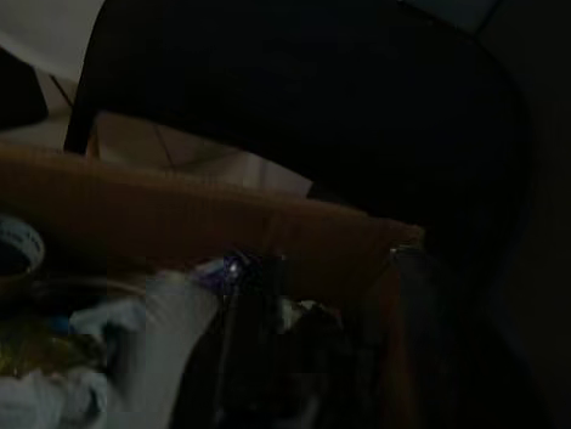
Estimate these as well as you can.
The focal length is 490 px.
(1) depth of the point at [275, 86]
Answer in cm.
Solution: 39.7
(2) Check which of the point at [493, 18] and the point at [351, 20] is farther from the camera.
Solution: point at [493, 18]
(3) What is the true 3D distance from the point at [29, 260] to the point at [3, 350]? Answer in cm.
Solution: 8.9
(4) Is the point at [3, 350] nearer the camera than the point at [118, 258], or is it the reverse?
Solution: point at [3, 350]
(5) Depth to the point at [29, 260], please. Answer in cm.
Solution: 40.0
